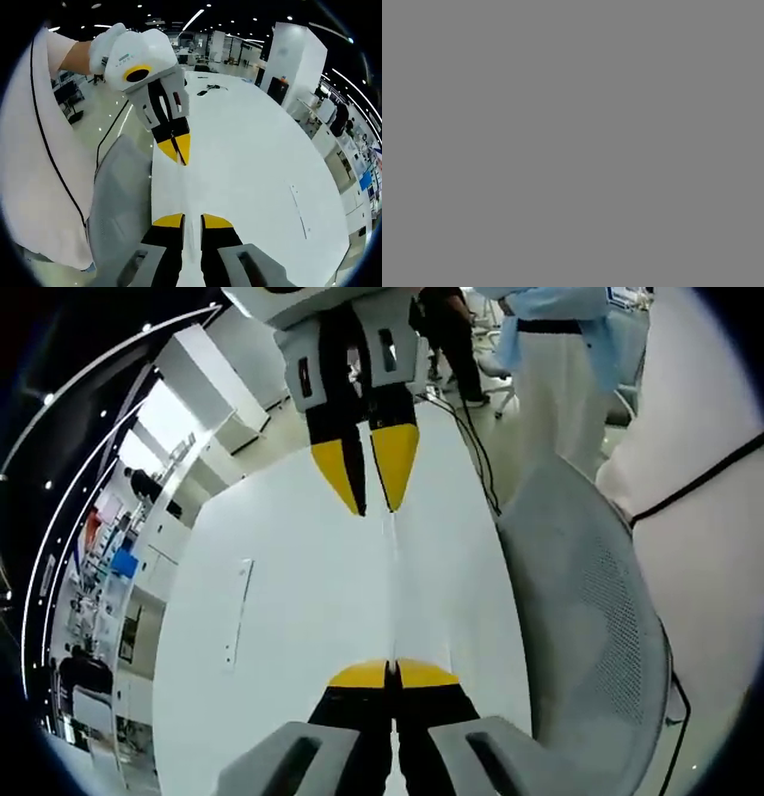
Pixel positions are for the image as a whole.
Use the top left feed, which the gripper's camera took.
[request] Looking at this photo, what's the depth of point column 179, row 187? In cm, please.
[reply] Roughly 41 cm from the viewpoint.
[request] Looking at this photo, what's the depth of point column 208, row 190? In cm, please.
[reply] Roughly 41 cm from the viewpoint.
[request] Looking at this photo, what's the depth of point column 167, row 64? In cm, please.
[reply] Roughly 10 cm from the viewpoint.
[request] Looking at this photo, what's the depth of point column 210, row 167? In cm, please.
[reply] Roughly 47 cm from the viewpoint.
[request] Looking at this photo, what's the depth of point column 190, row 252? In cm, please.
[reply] Roughly 28 cm from the viewpoint.
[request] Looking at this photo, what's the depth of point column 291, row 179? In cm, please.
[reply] Roughly 45 cm from the viewpoint.
